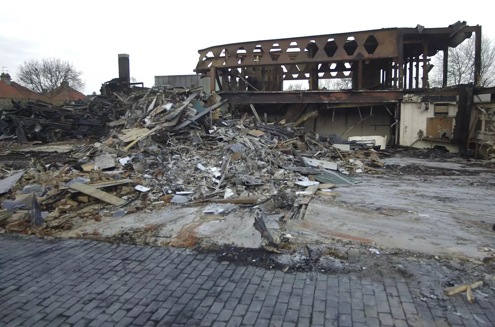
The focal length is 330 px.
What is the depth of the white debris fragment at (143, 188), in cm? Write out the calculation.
Edges: (134, 186), (148, 191)
Physical size ~ 32.1 cm
Apparent size = sqrt((148 - 134)**2 + (191 - 186)**2) = 15 px
Depth = focal length * physical size / apparent size = 330 * 32.1 / 15 = 706.2 cm
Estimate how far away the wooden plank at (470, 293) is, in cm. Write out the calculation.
Edges: (467, 286), (473, 302)
Physical size ~ 16.5 cm
Apparent size = sqrt((473 - 467)**2 + (302 - 286)**2) = 17 px
Depth = focal length * physical size / apparent size = 330 * 16.5 / 17 = 320.3 cm
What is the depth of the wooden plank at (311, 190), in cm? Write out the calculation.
Edges: (304, 190), (318, 186)
Physical size ~ 32.5 cm
Apparent size = sqrt((318 - 304)**2 + (190 - 186)**2) = 15 px
Depth = focal length * physical size / apparent size = 330 * 32.5 / 15 = 715.0 cm
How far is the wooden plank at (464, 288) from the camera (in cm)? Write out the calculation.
Edges: (444, 292), (482, 282)
Physical size ~ 39.1 cm
Apparent size = sqrt((482 - 444)**2 + (292 - 282)**2) = 39 px
Depth = focal length * physical size / apparent size = 330 * 39.1 / 39 = 330.8 cm
